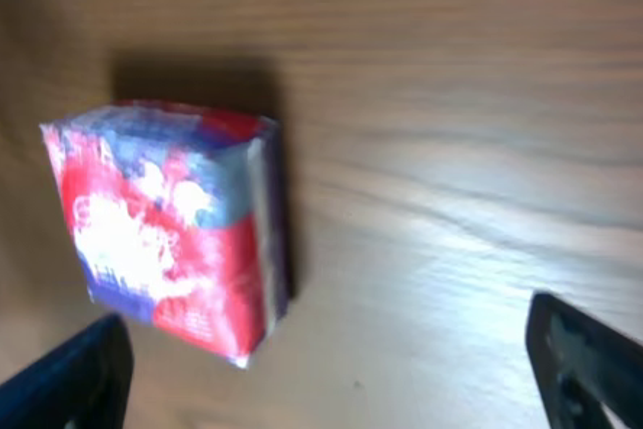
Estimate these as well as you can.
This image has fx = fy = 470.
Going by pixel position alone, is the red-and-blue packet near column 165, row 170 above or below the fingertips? Above.
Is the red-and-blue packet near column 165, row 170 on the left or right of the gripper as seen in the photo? Left.
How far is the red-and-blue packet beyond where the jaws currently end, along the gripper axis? 0.122 metres.
